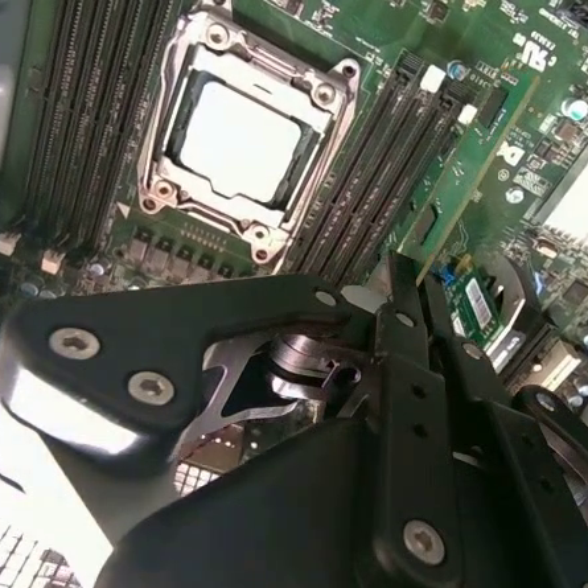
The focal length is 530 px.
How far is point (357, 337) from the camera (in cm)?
12.2
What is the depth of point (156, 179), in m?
0.23
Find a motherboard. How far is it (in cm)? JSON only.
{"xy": [554, 151], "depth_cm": 23.4}
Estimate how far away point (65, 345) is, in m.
0.07
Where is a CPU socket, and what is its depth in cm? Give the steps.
Position in the image: (249, 126)
Endpoints: (202, 219), (275, 47)
Span in pixels = sqrt((275 - 202)**2 + (219 - 47)**2) = 187 px
Physical span ~ 8.2 cm
Depth = focal length * physical span / span in pixels = 530 * 8.2 / 187 = 23.2 cm
